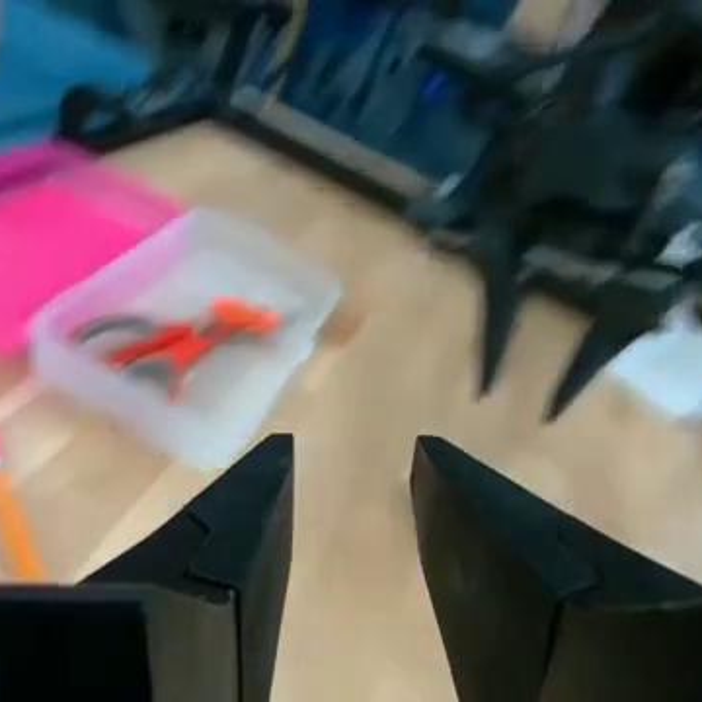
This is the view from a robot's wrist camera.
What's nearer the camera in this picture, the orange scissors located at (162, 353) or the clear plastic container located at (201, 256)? The orange scissors.
